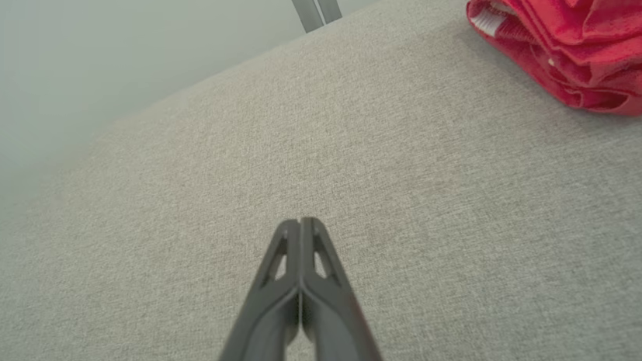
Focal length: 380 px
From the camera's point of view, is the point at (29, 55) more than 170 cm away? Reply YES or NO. NO
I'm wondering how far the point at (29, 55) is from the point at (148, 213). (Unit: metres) 0.698 m
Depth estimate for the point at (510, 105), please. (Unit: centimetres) 23.2 cm
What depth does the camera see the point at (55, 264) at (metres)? 0.300 m
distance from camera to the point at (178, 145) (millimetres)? 352 mm
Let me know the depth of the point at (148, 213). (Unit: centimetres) 29.4 cm
